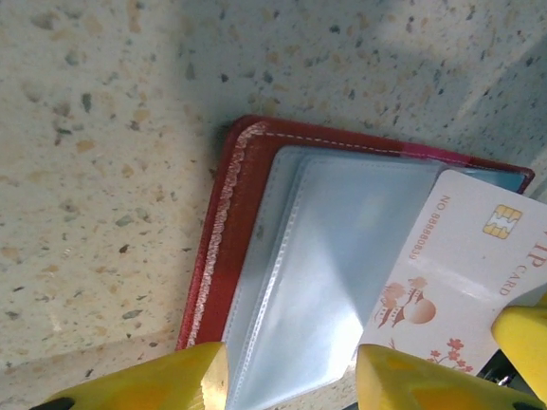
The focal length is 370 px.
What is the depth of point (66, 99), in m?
0.061
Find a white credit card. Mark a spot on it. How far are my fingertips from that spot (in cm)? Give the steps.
Where the fingertips would meet: at (291, 363), depth ≈ 9.3 cm
White credit card: at (485, 249), depth ≈ 13.2 cm
Ahead = object depth − fingertip depth = 13.2 − 9.3 = 3.9 cm
Right of the fingertips ≈ 7.1 cm
Down from the fingertips ≈ -2.6 cm
Distance = √(ahead² + right² + down²) = √(3.9² + 7.1² + (-2.6)²) = 8.5 cm
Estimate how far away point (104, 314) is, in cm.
8.7
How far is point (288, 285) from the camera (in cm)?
10.4
